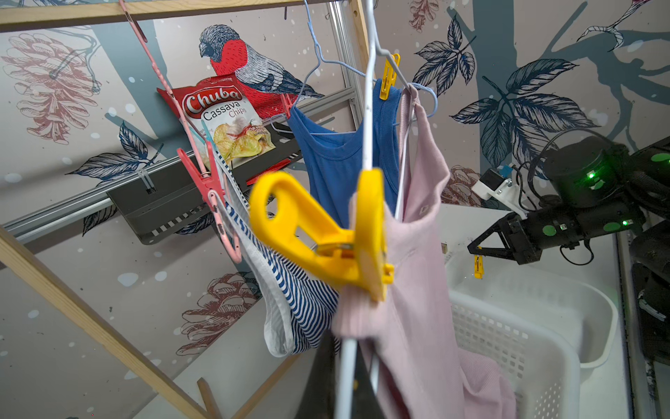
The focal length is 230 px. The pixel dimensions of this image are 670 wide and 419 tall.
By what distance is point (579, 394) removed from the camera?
0.258 m

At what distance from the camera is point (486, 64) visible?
63.3cm

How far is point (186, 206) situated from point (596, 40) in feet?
2.934

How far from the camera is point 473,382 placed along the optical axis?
1.109 feet

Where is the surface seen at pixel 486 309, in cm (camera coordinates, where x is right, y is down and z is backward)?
(24.2, 15.5, -37.3)

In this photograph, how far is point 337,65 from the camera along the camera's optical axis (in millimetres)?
870

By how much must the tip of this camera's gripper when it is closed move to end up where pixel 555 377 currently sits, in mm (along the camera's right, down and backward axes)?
(280, 153, -200)

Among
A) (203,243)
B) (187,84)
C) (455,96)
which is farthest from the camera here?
(455,96)

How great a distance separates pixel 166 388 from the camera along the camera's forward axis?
33.3 centimetres

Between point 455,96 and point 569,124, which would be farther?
point 455,96

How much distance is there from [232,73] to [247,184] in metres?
0.293

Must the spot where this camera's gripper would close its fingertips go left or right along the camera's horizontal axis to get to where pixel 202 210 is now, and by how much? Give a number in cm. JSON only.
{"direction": "left", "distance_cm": 25.8}

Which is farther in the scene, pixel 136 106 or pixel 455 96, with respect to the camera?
pixel 455 96

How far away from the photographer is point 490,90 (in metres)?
0.654

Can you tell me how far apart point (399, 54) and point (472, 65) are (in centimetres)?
20.8

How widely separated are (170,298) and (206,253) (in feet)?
0.409

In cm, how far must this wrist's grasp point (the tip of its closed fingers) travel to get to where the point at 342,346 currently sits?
2.3

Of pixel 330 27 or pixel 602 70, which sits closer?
pixel 602 70

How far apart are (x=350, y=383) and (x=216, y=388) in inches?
23.58

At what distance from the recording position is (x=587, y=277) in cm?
47.2

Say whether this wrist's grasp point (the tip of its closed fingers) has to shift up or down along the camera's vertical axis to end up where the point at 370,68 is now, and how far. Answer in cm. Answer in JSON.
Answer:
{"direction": "up", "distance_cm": 12.6}

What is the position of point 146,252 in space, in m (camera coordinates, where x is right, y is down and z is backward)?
(-0.432, 0.102, -0.542)

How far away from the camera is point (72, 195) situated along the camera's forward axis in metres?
0.449

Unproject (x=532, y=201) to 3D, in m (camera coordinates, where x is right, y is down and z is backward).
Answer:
(0.322, -0.005, -0.381)

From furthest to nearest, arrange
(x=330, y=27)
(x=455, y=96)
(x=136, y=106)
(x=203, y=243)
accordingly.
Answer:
(x=330, y=27)
(x=455, y=96)
(x=203, y=243)
(x=136, y=106)

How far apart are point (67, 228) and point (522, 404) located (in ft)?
2.688

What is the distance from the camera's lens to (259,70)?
0.681 metres
